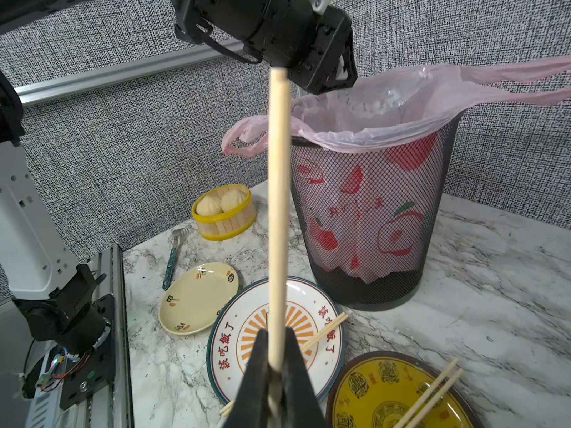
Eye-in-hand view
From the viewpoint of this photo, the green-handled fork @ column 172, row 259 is 0.559 m away.
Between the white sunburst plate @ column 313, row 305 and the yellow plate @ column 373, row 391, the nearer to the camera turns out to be the yellow plate.
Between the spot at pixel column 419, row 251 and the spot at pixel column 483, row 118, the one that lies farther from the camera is the spot at pixel column 483, row 118.
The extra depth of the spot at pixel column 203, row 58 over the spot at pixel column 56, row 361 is 0.239 m.
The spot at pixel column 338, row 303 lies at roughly 0.404 m from the camera.
